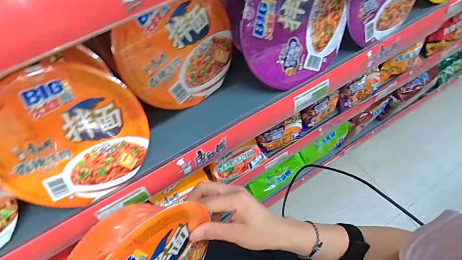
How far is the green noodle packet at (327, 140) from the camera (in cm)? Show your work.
Edges: (301, 158), (350, 127)
Physical span: about 19.7 cm
Span in pixels = sqrt((350 - 301)^2 + (158 - 127)^2) = 58 px
Focal length: about 270 px
Distance = focal length * physical span / span in pixels = 270 * 19.7 / 58 = 91.7 cm
